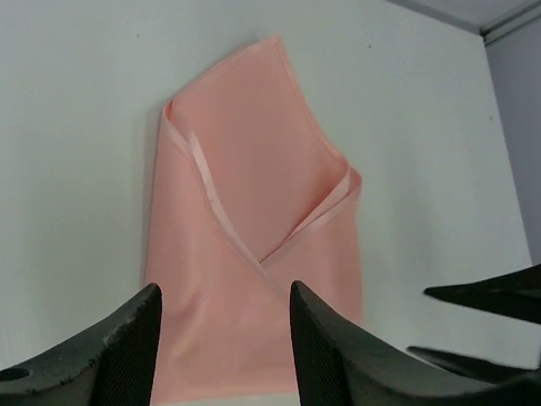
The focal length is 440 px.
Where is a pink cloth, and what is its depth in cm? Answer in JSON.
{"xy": [256, 192], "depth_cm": 40.9}
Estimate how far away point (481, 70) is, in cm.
67.7
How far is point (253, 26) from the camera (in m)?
0.446
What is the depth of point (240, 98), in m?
0.418
